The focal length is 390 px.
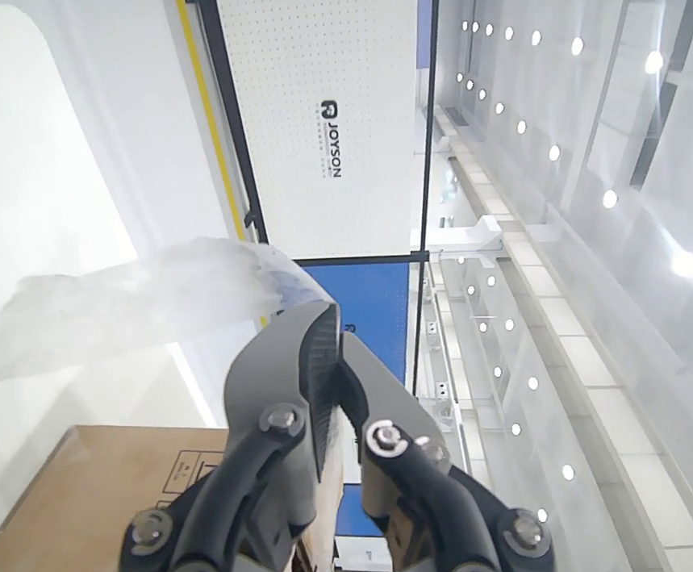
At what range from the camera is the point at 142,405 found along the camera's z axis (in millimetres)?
377

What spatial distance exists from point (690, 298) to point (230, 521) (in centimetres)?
516.5

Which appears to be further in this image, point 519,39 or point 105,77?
point 519,39

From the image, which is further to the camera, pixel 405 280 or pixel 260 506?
pixel 405 280

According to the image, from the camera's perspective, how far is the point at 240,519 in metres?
0.07

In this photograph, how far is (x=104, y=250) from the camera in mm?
344

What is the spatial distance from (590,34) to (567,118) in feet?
3.05

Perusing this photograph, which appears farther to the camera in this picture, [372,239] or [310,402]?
[372,239]

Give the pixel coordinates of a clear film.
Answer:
(131,303)

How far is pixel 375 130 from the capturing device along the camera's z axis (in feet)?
7.12

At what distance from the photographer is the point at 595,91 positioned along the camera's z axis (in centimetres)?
462.0

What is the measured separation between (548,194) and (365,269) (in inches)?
171.49

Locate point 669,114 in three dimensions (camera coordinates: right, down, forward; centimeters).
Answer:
(318.3, -171.1, 389.1)

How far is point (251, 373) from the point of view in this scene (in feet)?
0.32

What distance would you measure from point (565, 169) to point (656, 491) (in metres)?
4.11

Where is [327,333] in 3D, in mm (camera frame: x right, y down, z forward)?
(-6, 15, 117)

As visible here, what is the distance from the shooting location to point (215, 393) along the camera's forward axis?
6.255 ft

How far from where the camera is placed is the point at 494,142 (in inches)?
261.53
